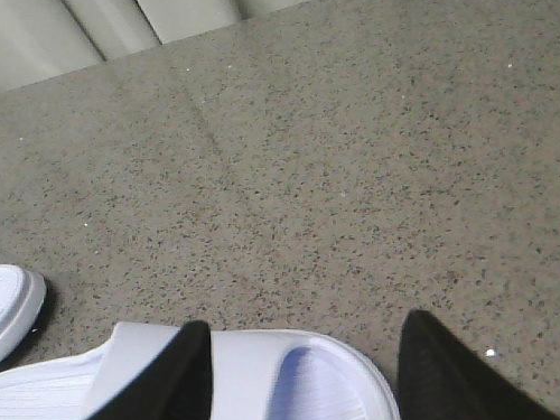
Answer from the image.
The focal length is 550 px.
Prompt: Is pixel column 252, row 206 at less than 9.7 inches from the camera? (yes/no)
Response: no

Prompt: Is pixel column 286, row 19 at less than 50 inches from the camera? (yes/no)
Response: yes

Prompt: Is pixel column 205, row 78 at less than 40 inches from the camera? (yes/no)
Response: yes

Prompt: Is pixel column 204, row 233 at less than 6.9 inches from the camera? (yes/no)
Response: no

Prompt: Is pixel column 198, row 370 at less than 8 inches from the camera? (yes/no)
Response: yes

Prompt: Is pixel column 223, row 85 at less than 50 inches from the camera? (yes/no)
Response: yes

